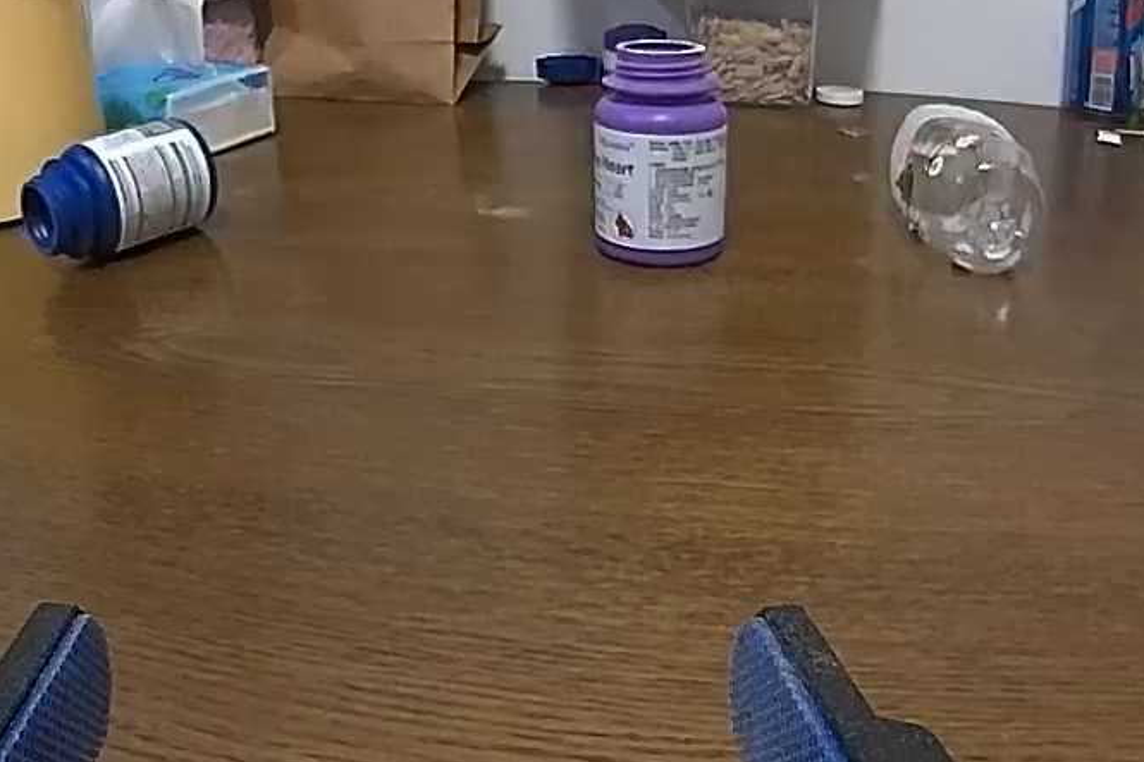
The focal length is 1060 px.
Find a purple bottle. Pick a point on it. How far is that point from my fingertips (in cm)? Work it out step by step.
Where the fingertips would meet: at (431, 626), depth ≈ 12.9 cm
Purple bottle: at (661, 174), depth ≈ 46.2 cm
Ahead = object depth - fingertip depth = 46.2 - 12.9 = 33.3 cm
Right of the fingertips ≈ 10.6 cm
Down from the fingertips ≈ -10.8 cm
Straight-line distance = √(ahead² + right² + down²) = √(33.3² + 10.6² + (-10.8)²) = 36.6 cm
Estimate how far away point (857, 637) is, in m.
0.25
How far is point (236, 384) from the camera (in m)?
0.40
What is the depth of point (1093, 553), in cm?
26.1
